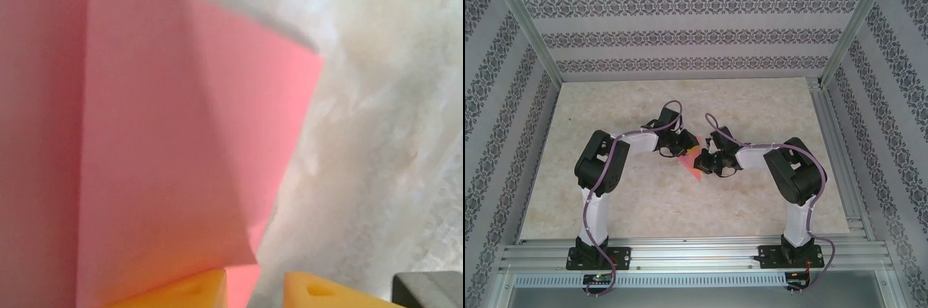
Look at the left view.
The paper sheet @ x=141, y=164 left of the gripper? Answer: yes
